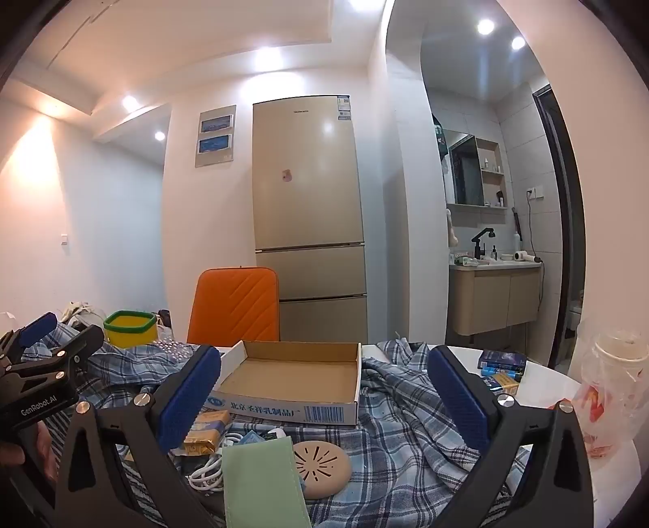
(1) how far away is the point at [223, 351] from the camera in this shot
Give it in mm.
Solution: 523
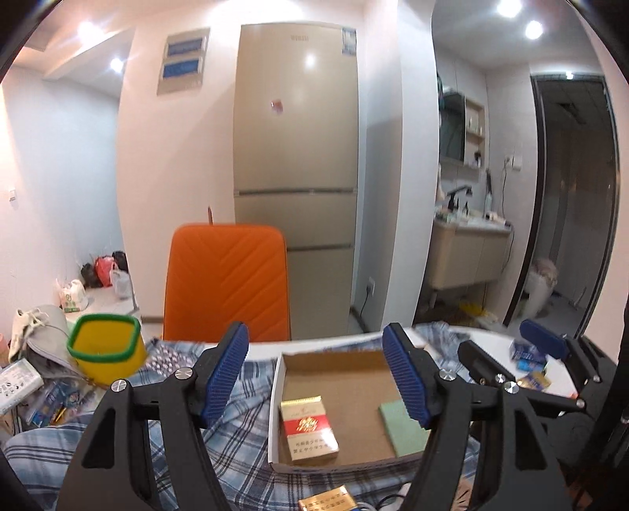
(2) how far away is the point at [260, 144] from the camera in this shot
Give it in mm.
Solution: 839
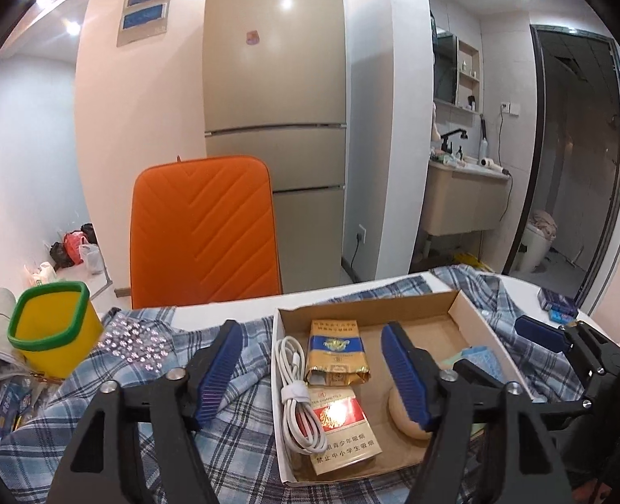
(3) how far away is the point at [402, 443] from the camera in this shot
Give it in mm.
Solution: 161
